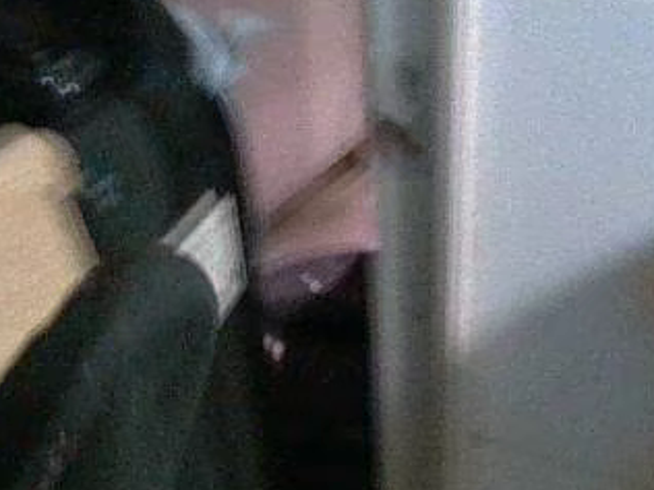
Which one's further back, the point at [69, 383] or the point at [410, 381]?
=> the point at [410, 381]
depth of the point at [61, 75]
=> approximately 0.324 m
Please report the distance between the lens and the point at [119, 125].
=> approximately 0.300 m
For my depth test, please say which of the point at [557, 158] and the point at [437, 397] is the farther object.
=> the point at [437, 397]
